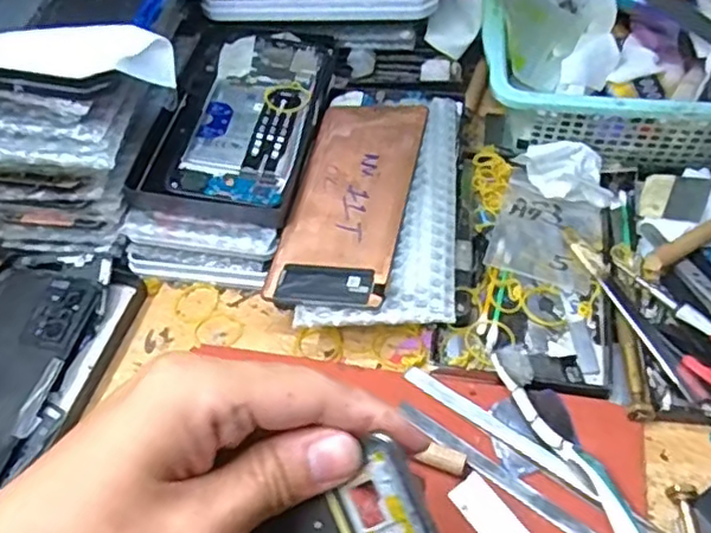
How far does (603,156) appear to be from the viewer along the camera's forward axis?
1.478 feet

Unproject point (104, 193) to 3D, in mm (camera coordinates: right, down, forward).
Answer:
(-149, -43, 414)

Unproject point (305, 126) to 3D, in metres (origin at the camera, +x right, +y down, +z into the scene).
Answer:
(-0.033, -0.091, 0.453)

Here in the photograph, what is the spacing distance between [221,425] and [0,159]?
0.254 meters

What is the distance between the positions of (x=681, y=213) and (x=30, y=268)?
0.407 metres

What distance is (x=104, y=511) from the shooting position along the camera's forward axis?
189 millimetres

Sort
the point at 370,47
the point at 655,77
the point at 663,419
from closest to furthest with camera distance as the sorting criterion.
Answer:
the point at 663,419
the point at 655,77
the point at 370,47

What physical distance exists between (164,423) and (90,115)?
239mm

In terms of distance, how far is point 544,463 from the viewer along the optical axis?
0.342 metres

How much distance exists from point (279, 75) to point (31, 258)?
0.665 ft

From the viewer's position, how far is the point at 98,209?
42.0cm

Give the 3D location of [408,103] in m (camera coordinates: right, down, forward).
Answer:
(0.035, -0.108, 0.462)

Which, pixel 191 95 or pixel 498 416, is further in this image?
pixel 191 95

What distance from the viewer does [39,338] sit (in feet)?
1.355

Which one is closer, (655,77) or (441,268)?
(441,268)

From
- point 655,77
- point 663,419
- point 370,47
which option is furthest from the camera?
point 370,47

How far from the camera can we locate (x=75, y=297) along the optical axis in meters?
0.424

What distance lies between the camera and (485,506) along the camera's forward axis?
33.9cm

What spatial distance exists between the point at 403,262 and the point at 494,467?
0.118 metres

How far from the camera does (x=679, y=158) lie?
442 mm

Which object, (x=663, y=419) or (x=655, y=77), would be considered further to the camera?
(x=655, y=77)

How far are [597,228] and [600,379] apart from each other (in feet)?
0.357

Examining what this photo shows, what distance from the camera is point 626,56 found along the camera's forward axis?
18.36 inches
